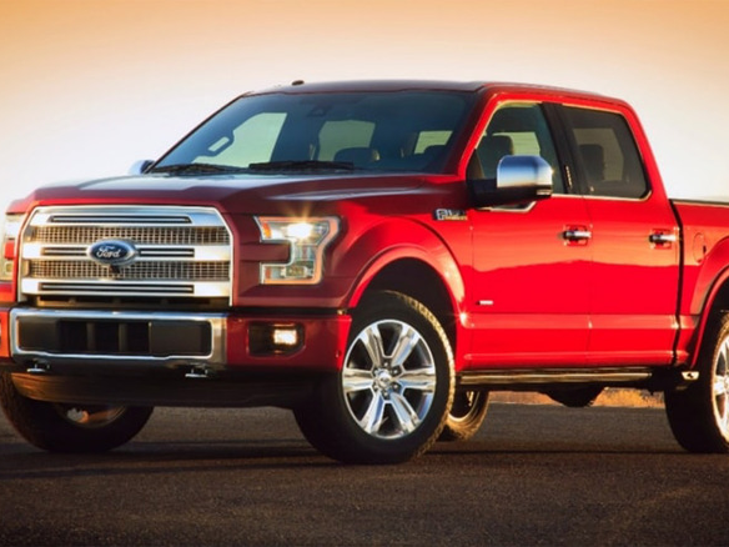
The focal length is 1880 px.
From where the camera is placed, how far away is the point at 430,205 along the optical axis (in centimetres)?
1041

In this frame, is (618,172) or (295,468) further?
(618,172)

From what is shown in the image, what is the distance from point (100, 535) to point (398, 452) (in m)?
2.99

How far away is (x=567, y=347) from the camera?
37.5ft

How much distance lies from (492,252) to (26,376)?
273cm

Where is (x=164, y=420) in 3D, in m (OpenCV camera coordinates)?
(-1.59, 1.17, 14.96)

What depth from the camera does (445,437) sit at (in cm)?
1335

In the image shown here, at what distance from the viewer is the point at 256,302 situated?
977 cm

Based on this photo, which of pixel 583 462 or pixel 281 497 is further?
pixel 583 462

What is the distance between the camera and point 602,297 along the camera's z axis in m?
11.6

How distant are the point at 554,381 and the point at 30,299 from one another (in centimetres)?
323

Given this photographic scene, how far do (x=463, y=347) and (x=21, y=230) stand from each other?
8.45ft

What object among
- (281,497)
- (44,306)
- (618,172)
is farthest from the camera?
(618,172)

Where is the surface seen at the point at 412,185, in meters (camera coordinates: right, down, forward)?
(0.27, -0.49, 10.45)

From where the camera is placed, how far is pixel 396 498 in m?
8.76

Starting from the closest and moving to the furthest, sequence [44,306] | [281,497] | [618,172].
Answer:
[281,497] < [44,306] < [618,172]

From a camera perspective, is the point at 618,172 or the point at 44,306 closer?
the point at 44,306

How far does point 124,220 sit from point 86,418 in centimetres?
179

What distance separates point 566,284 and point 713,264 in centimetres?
170

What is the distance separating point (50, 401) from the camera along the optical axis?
417 inches

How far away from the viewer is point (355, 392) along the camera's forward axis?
33.2 feet

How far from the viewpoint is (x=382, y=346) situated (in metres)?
10.2

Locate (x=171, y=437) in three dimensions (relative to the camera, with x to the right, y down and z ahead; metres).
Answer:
(-1.31, 1.12, 12.80)
